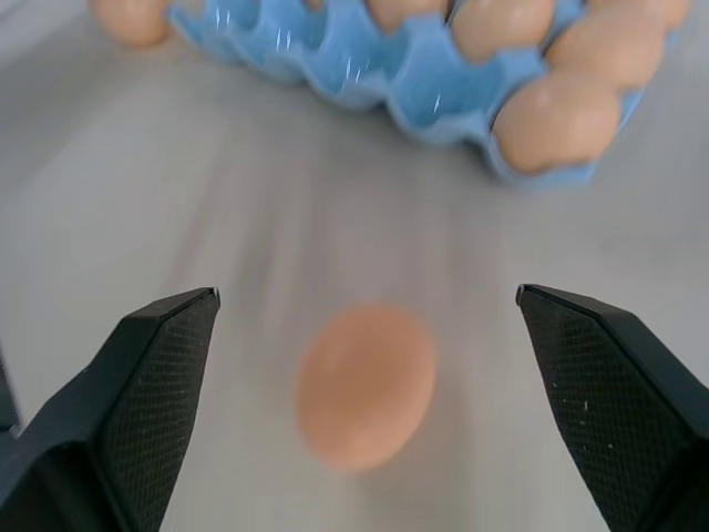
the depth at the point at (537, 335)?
95 mm.

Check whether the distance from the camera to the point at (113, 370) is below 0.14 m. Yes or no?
Yes.

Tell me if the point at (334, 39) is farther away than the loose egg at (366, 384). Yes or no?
Yes.

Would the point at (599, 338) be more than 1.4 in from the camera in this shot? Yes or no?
Yes.

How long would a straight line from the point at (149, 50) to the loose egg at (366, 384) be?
272 mm.

